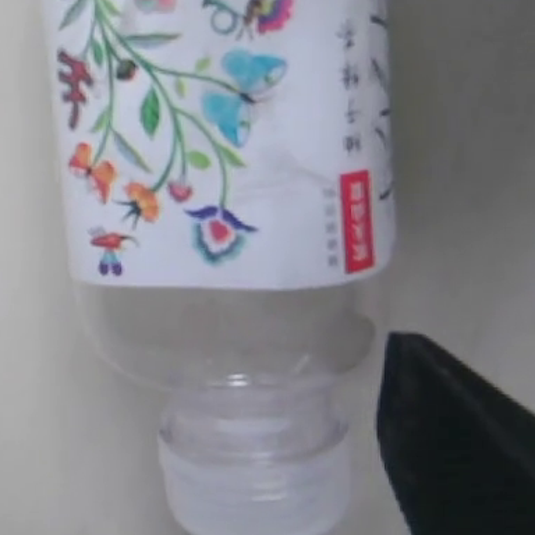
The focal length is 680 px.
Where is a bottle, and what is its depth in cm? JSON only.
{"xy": [216, 18], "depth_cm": 10.7}
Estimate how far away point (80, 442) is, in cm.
20.5
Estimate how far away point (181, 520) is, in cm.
14.2
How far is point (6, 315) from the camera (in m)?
0.209
